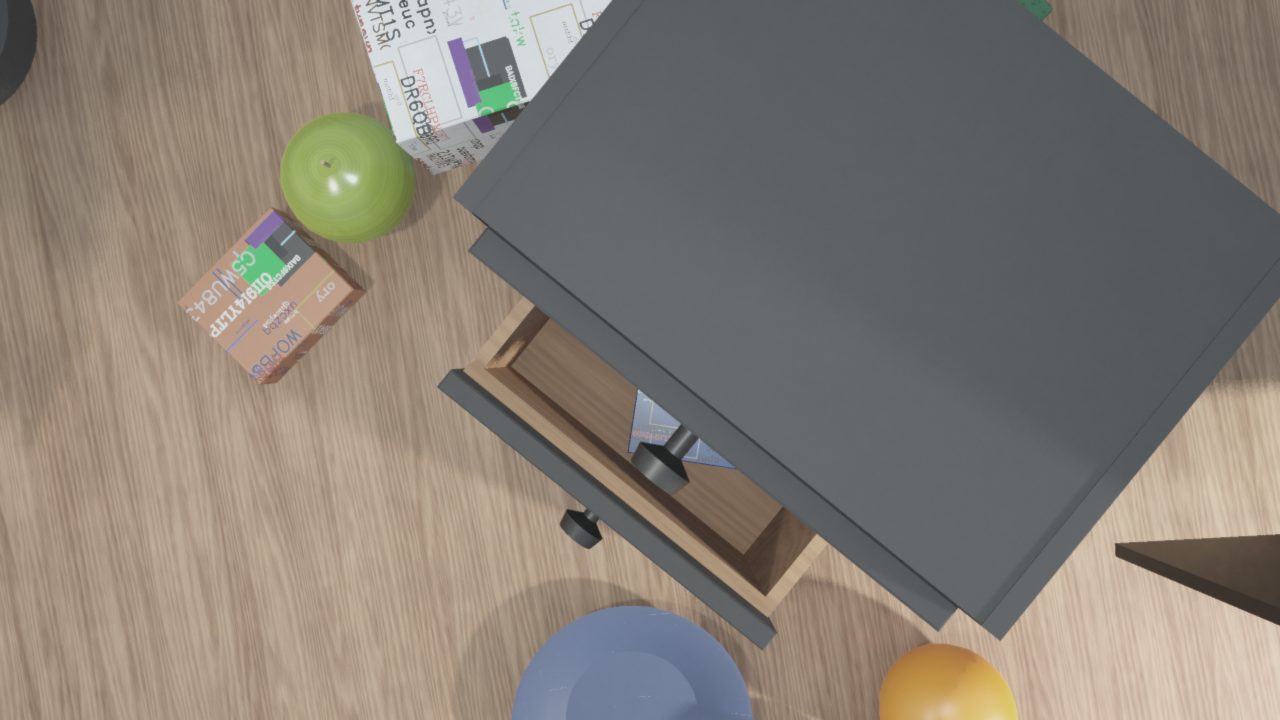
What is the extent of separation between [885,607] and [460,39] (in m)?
0.452

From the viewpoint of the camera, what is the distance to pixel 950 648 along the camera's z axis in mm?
552

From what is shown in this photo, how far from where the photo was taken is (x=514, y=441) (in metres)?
0.454

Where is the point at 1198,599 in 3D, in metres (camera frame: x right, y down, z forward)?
(0.379, 0.162, 0.593)

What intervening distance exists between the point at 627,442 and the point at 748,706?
0.191 meters

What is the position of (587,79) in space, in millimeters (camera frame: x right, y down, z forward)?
(-18, -97, 303)

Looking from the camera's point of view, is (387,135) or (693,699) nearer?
(387,135)

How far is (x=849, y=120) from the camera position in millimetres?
303

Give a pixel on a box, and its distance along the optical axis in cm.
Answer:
(271, 297), 56.4 cm

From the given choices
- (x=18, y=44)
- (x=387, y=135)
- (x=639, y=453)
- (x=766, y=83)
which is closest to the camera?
(x=766, y=83)

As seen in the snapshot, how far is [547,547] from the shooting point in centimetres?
59.2

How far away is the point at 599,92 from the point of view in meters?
0.303

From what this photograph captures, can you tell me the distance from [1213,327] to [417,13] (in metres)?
0.425

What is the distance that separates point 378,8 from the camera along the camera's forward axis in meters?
0.501

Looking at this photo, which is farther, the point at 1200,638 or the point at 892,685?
the point at 1200,638

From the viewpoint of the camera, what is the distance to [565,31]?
50.1 centimetres

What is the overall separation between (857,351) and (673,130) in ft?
0.328

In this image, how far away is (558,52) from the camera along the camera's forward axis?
50.1cm
